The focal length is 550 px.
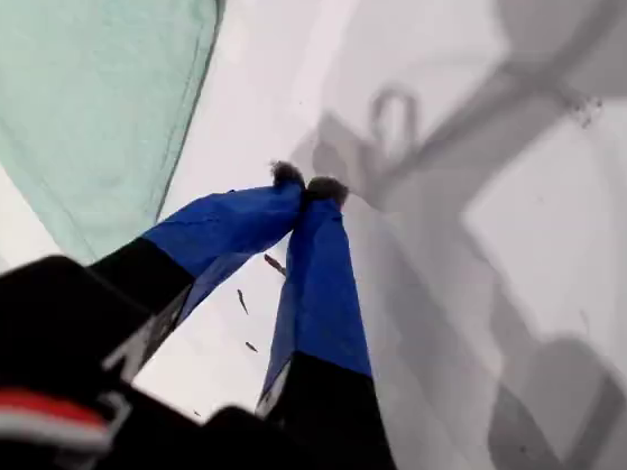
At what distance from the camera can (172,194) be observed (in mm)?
249

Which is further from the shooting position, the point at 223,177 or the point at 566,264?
the point at 223,177

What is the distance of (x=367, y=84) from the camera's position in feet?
0.586

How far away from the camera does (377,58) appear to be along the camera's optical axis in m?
0.175

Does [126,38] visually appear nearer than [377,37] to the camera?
No

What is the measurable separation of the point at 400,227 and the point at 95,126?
0.175 metres

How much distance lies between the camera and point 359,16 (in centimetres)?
17.6

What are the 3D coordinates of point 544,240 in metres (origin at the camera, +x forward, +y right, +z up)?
(0.154, 0.063, -0.002)

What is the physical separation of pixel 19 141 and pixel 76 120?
0.068m

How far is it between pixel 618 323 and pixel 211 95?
16.3 centimetres

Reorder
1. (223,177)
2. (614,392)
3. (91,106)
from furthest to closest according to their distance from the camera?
(91,106) > (223,177) > (614,392)

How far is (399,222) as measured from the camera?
0.180 m

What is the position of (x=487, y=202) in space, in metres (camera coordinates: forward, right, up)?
(0.162, 0.050, 0.009)

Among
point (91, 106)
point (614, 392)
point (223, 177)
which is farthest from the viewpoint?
point (91, 106)

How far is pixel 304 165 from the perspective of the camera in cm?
20.0

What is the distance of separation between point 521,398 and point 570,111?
83 millimetres

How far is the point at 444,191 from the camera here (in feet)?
0.554

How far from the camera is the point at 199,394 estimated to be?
10.39 inches

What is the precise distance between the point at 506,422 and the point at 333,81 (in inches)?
4.79

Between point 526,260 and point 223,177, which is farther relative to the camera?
point 223,177

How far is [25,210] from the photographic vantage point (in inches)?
13.31

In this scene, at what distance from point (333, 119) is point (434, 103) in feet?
0.121

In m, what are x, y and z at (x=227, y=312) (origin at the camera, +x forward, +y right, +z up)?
(0.241, -0.038, -0.034)
